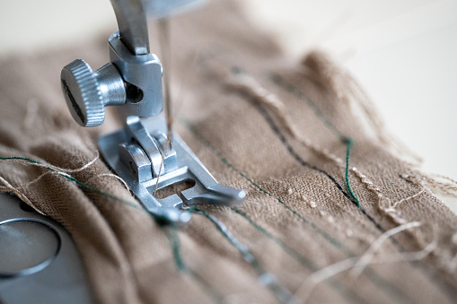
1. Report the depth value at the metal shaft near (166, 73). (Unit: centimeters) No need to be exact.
Approximately 13 centimetres.
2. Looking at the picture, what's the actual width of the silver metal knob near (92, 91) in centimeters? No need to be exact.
1 centimetre wide.
